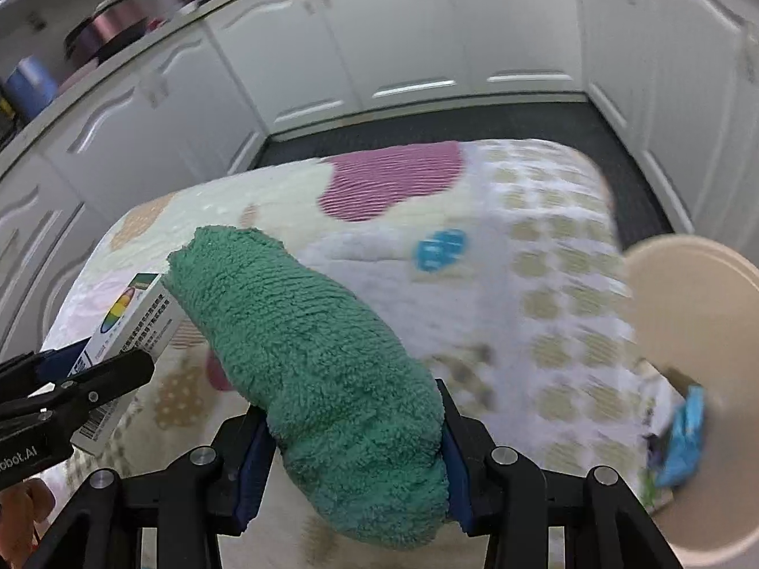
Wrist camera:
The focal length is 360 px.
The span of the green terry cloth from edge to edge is 0.039 m.
